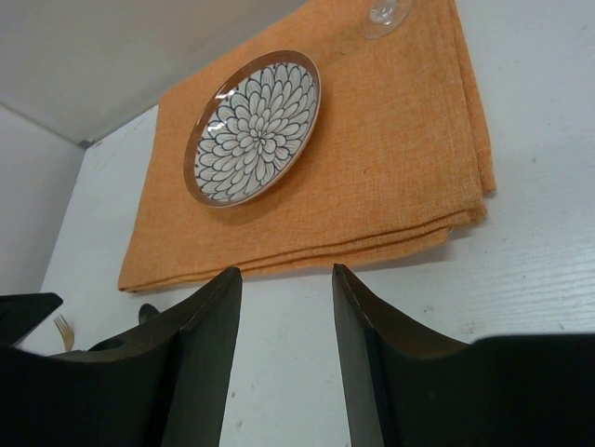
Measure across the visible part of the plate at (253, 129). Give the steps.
Physical span ≈ 19.9 cm
Opposite edges: (197, 198), (310, 59)
Span in the image = √((310 - 197)² + (198 - 59)²) = 179 px
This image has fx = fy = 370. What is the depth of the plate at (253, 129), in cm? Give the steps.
Depth = focal length × physical span / span in the image = 370 × 19.9 / 179 = 41.1 cm
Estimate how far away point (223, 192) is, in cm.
42.6
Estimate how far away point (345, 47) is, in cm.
41.9
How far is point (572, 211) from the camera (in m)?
0.241
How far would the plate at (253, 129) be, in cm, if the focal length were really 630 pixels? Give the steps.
Depth = focal length × physical span / span in the image = 630 × 19.9 / 179 = 70.0 cm
